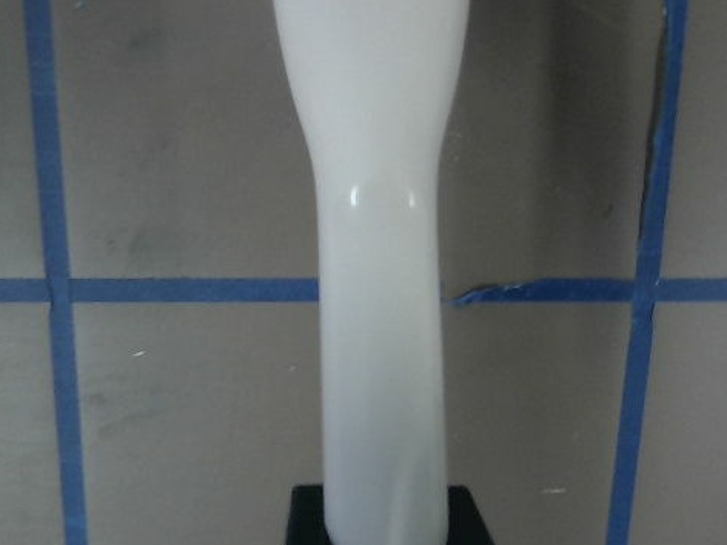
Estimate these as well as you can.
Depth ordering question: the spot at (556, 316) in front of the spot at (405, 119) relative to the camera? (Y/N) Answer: N
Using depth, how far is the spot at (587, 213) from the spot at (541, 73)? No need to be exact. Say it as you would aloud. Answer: two inches
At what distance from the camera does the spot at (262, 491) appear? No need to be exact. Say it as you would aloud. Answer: twelve inches
